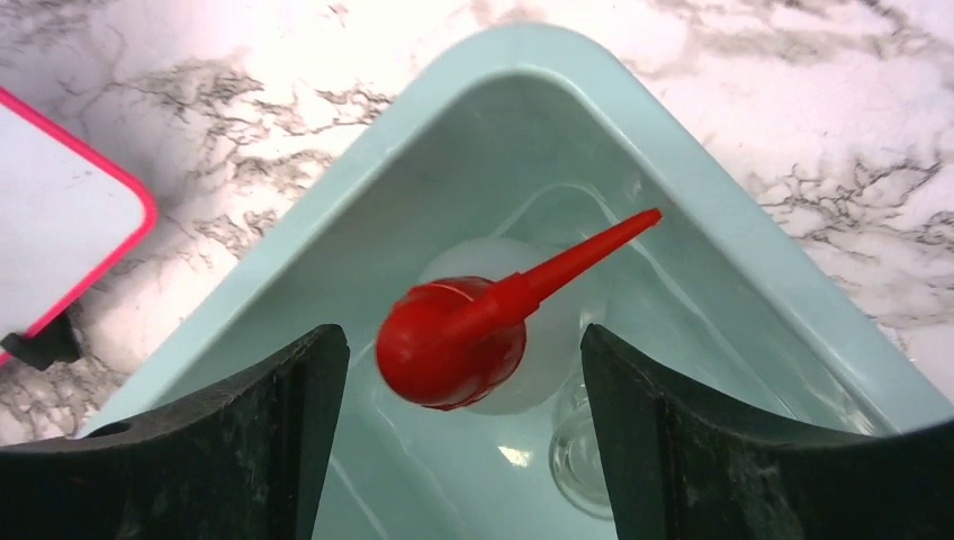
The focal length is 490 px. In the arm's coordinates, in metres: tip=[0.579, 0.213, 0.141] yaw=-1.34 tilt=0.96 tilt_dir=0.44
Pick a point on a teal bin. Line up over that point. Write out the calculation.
Teal bin: pixel (658, 126)
Spot straight below the gripper: (462, 334)
Error right in the picture ≈ 0.056 m
Error up in the picture ≈ 0.046 m
Picture right, in the arm's axes = (cos(yaw), sin(yaw)) = (cos(-1.34), sin(-1.34)) = (0.229, -0.973)
Picture up, in the arm's axes = (-sin(yaw), cos(yaw)) = (0.973, 0.229)
Move = error right * picture right + error up * picture up = 0.056 * (0.229, -0.973) + 0.046 * (0.973, 0.229) = (0.058, -0.044) m
Goal = tip + move = (0.579, 0.213) + (0.058, -0.044) = (0.637, 0.169) m
Length of the move = sqrt(0.058^2 + (-0.044)^2) = 0.073 m
Already lined up (within 0.02 m)? 0.073 >= 0.02, so no
